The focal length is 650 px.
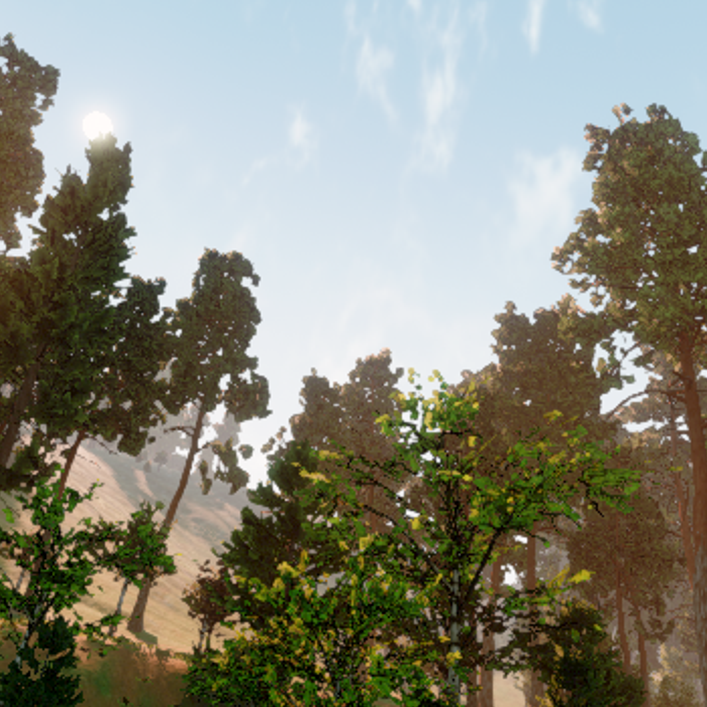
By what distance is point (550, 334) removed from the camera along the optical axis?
2502 inches

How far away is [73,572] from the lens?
53.7 feet

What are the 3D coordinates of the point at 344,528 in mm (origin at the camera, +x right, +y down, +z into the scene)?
(-402, 6226, 23337)

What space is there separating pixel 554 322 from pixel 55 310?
45.2 m

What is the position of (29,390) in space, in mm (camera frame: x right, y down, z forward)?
(-20485, 2290, 39567)

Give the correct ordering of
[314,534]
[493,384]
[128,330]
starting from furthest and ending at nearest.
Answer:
[493,384]
[128,330]
[314,534]

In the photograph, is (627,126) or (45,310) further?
(627,126)

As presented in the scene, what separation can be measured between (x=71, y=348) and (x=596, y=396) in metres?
45.2

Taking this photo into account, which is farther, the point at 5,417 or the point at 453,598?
the point at 5,417

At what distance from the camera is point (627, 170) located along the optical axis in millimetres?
55488

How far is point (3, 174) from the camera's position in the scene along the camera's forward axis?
4476cm

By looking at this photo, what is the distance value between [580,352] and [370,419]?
2082cm

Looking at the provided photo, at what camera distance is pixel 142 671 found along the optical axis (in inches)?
1210

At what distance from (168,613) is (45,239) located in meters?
34.2

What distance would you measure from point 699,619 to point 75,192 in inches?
2011

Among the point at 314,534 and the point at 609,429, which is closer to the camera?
the point at 314,534

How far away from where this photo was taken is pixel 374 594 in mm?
10896

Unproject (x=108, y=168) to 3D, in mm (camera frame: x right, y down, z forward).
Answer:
(-17846, -13428, 45475)

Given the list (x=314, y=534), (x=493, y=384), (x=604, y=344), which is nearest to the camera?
(x=314, y=534)

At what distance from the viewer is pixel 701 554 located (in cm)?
4645

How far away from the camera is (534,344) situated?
209ft

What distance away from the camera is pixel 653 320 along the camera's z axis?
46.9 meters

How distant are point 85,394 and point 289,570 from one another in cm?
3153
